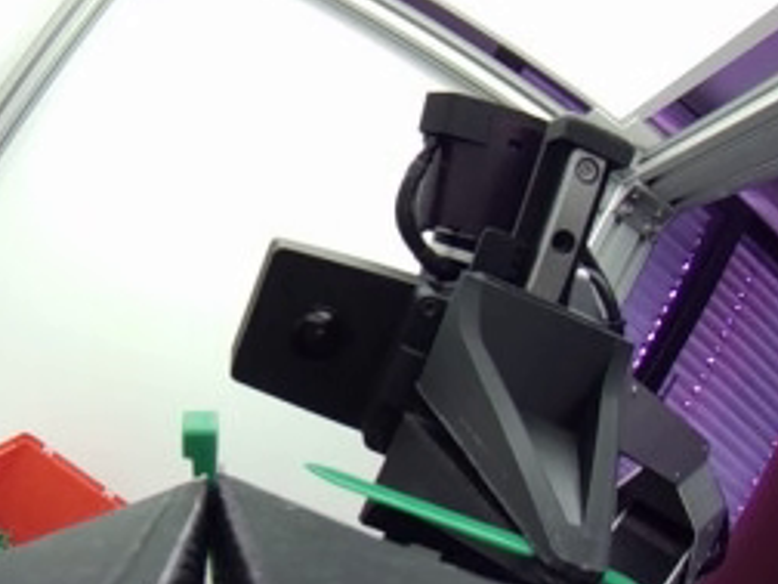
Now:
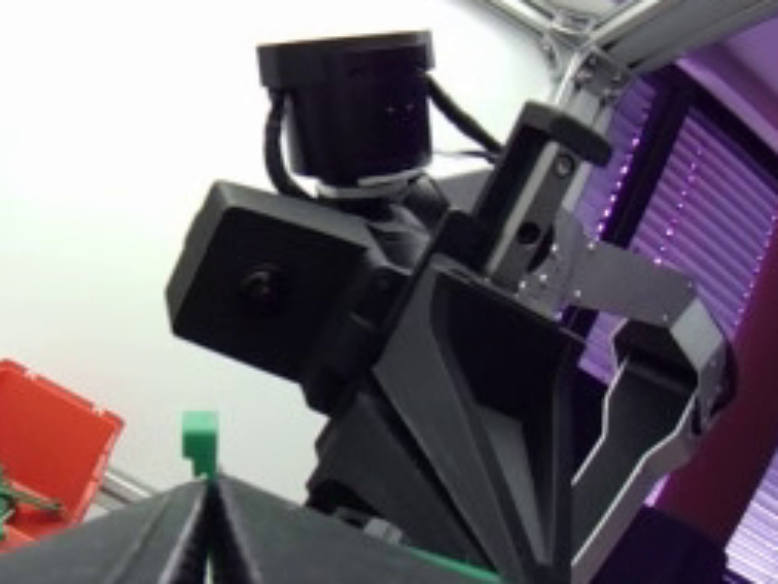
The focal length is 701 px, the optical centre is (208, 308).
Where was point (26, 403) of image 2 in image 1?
[39, 478]
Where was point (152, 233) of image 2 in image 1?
[186, 327]
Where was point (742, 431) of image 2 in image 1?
[761, 565]
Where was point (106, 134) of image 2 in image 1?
[152, 224]
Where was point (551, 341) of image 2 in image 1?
moved
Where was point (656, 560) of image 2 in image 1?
out of view
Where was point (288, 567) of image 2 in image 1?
on the gripper
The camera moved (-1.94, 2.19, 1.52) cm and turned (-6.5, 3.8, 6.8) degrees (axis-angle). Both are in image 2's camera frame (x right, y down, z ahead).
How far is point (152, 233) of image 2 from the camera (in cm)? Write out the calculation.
In image 1: (186, 327)
Lens distortion: small
Without the rotation = (186, 327) rotated by (6.5, -3.8, -6.8) degrees = (137, 253)
Parallax in y = 253 − 233 = 20 px
Pixels from centre = 253 − 308 = -55 px
Depth = (focal length × move down − pixels from centre × move ahead) ÷ parallax = (701 × 2.19 − (-55) × 1.52) ÷ 20 = (1535.19 − (-83.6)) ÷ 20 = 1618.79 ÷ 20 = 80.9 cm
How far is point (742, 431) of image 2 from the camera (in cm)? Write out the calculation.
In image 1: (761, 565)
Lens distortion: too large to triangulate
Depth ≈ 187.1 cm
